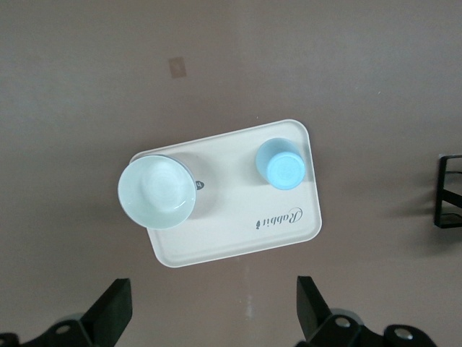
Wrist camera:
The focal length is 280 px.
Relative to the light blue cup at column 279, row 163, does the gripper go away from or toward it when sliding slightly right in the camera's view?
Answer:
Toward
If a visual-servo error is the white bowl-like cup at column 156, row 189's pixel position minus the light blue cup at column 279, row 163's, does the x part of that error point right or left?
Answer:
Left
